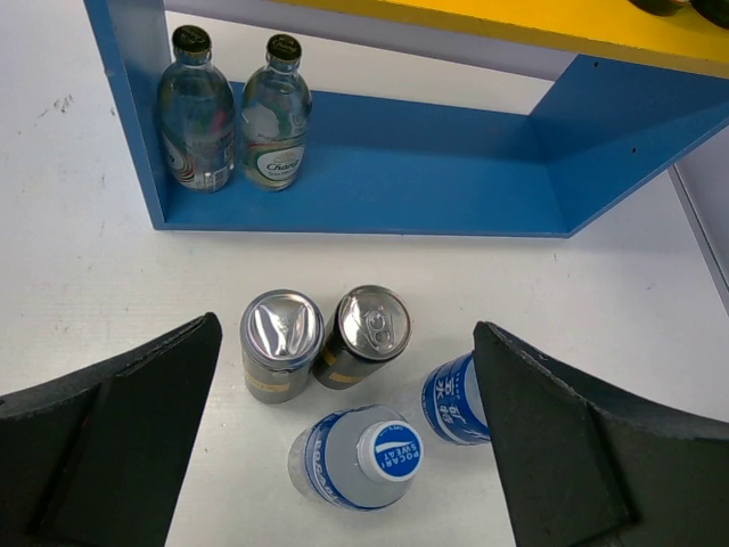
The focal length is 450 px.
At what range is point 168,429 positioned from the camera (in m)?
0.112

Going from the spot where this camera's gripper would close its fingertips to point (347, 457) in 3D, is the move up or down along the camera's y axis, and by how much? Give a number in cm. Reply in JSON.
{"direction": "down", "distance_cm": 8.2}

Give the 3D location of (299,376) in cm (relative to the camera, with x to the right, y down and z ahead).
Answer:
(-4.6, 7.2, 32.0)

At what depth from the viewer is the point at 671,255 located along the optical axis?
0.639 meters

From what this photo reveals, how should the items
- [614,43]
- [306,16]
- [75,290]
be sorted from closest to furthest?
[614,43] < [75,290] < [306,16]

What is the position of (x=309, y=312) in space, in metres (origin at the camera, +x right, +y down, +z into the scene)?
(-0.036, 0.025, 0.301)

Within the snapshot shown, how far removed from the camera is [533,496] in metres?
0.097

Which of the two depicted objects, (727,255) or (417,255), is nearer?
(417,255)

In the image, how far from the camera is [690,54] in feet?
1.070

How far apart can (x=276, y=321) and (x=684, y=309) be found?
58.5 centimetres

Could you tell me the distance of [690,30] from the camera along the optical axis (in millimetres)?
341

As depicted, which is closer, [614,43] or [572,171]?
[614,43]

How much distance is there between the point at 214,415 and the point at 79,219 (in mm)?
234

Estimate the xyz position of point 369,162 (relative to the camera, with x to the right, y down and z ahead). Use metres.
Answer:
(0.008, -0.139, 0.544)

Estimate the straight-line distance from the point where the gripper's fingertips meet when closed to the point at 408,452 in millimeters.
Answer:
107

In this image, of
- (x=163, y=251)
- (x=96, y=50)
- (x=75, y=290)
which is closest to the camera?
(x=75, y=290)

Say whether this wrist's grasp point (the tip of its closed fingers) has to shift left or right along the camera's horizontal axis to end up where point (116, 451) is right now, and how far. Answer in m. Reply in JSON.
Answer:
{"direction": "left", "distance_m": 0.044}

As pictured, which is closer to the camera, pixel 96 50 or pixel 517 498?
pixel 517 498

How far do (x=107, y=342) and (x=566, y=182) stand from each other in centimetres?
56.3

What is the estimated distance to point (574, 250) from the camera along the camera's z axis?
591 millimetres

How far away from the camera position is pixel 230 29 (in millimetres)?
583

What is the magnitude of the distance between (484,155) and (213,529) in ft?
1.728

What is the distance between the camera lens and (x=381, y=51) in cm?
63.9

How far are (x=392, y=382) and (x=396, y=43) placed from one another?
484mm

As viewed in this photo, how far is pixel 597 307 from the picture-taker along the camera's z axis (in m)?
0.563

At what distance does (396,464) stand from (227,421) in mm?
227

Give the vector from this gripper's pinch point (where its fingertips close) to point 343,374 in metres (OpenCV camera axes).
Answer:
(-0.010, 0.061, 0.208)
